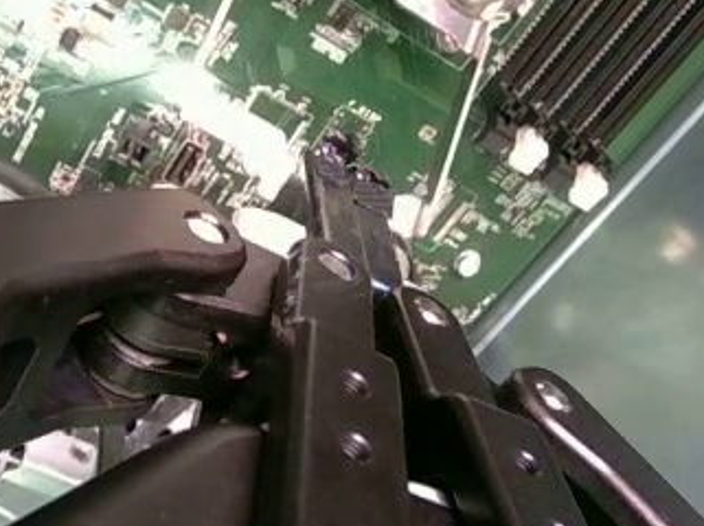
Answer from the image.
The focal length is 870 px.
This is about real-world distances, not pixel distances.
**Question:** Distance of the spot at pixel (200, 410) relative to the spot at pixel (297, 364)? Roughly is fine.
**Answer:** 3 centimeters.

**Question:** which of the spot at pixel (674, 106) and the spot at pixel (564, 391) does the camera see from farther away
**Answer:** The spot at pixel (674, 106).

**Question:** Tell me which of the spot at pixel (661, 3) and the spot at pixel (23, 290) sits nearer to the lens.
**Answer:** The spot at pixel (23, 290).

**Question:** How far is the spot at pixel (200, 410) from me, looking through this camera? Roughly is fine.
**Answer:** 12 centimeters.

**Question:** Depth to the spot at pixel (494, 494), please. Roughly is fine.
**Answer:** 9 centimeters.

